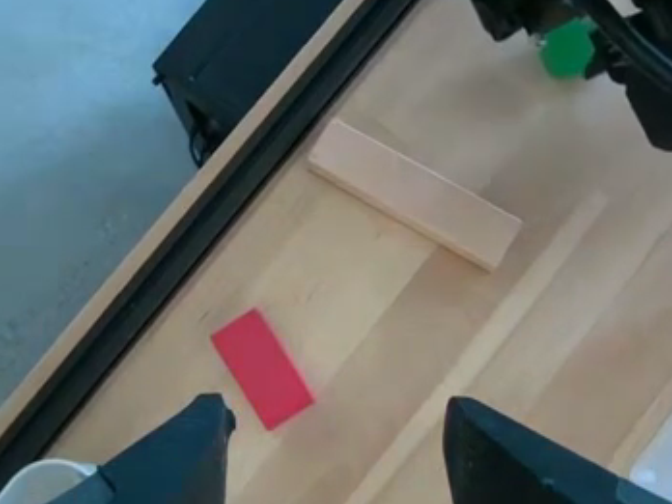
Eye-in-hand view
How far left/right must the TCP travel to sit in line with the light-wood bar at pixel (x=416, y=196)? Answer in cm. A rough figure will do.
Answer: 6 to the right
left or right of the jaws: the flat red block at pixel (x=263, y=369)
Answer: left
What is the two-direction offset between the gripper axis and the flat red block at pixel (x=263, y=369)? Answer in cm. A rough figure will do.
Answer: 2 to the left / 8 down
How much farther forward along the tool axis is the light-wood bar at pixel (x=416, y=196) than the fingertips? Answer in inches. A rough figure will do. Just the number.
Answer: 10
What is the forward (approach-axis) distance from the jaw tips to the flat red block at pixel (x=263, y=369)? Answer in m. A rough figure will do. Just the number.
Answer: 0.21
